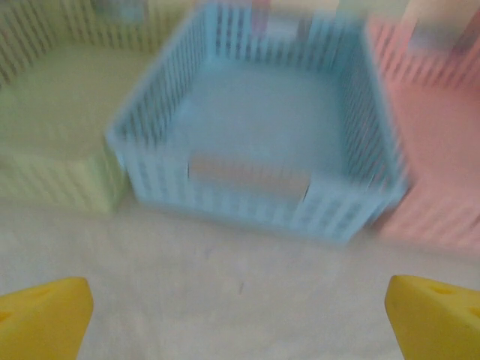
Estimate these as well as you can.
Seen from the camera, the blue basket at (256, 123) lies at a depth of thirty-four centimetres.
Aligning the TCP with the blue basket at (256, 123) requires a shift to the right.
